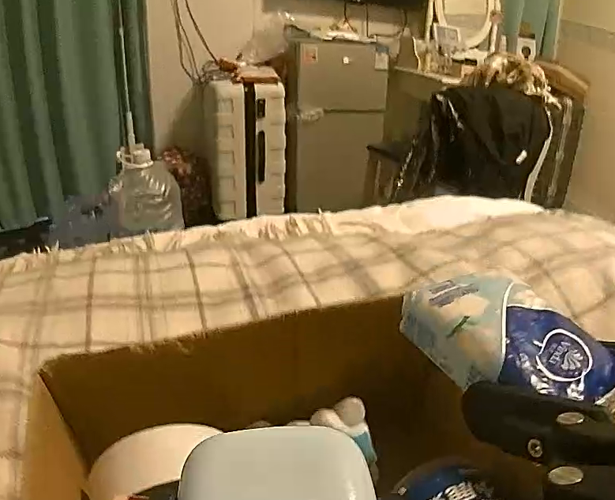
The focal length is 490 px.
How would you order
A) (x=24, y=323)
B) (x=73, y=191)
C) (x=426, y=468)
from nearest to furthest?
1. (x=426, y=468)
2. (x=24, y=323)
3. (x=73, y=191)

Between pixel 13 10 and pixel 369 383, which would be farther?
pixel 13 10

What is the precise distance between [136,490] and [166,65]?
2157 mm

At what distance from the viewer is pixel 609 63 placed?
7.218 ft

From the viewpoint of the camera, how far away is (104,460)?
0.632 ft

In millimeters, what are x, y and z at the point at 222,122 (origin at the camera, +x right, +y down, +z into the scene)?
(-310, -499, 1797)

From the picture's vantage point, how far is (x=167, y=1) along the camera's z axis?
1901 mm

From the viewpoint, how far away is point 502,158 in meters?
1.342

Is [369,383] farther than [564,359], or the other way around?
[369,383]

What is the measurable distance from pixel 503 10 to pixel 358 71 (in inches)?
44.54

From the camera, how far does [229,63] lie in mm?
1939

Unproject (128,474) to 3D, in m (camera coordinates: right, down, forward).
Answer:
(-0.078, 0.094, 0.182)

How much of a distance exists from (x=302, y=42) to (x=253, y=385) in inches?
71.36

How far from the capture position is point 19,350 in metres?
0.310

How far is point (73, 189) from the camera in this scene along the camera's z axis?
2.092 metres

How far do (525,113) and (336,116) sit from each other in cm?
83.9

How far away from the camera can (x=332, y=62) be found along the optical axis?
1887mm

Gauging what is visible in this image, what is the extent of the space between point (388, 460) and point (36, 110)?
2183mm

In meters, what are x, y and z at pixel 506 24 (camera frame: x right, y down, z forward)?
(1.092, -1.331, 2.362)

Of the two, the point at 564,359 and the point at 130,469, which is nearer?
the point at 564,359

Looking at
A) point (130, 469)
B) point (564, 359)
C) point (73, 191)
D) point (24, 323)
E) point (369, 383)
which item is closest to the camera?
point (564, 359)

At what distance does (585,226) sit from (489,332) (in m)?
0.379

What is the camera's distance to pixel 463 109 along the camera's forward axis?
1354 millimetres
